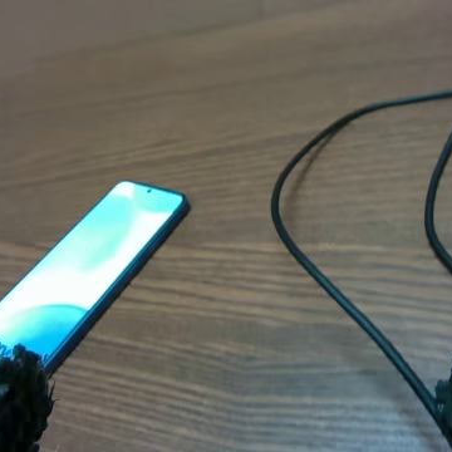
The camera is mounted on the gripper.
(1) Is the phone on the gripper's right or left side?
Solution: Left
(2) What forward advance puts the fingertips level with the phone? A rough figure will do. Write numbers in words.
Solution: Thirteen centimetres
